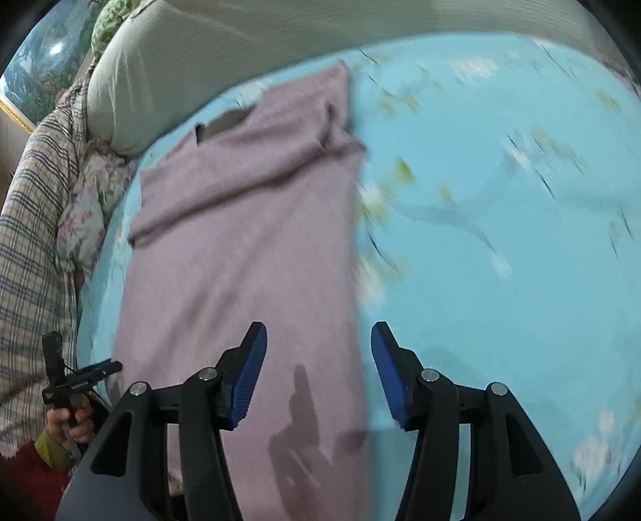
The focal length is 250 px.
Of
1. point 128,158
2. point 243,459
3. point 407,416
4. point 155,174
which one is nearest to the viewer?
point 407,416

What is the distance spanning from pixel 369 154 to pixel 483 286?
159 millimetres

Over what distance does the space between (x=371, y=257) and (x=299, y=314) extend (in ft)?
0.234

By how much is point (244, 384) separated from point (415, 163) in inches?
8.12

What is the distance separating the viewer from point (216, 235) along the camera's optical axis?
0.269 metres

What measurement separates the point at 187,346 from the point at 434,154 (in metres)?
0.324

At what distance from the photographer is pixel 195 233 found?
0.952 ft

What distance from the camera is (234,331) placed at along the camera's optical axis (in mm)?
218

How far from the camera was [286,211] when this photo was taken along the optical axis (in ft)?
0.778

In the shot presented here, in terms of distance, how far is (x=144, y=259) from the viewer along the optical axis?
33.8 centimetres

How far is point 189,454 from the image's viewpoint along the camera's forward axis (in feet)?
0.134

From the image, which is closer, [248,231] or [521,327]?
[521,327]

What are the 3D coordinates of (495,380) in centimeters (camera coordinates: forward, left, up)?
(11.0, -10.8, -7.0)

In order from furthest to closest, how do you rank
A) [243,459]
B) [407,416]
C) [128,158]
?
[128,158]
[243,459]
[407,416]

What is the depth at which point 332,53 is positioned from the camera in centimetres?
31.9

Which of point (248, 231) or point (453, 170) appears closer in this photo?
point (453, 170)

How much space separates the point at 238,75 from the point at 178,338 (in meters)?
0.481

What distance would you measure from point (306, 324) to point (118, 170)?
0.767 meters

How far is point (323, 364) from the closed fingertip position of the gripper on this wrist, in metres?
0.054

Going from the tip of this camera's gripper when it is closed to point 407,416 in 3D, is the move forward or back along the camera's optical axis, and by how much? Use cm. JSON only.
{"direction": "back", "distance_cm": 6.6}

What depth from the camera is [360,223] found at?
19.7 cm

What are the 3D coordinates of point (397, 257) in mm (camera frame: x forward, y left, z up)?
(173, -57, 6)

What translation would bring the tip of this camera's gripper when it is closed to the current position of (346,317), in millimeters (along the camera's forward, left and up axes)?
(46, -18, -1)

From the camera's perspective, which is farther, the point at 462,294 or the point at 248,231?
the point at 248,231

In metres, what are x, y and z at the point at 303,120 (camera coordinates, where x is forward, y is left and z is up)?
(0.269, 0.021, 0.180)

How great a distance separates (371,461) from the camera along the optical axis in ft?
0.415

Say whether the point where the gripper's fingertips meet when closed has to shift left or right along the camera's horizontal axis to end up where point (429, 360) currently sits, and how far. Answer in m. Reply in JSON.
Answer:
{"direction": "right", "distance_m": 0.068}
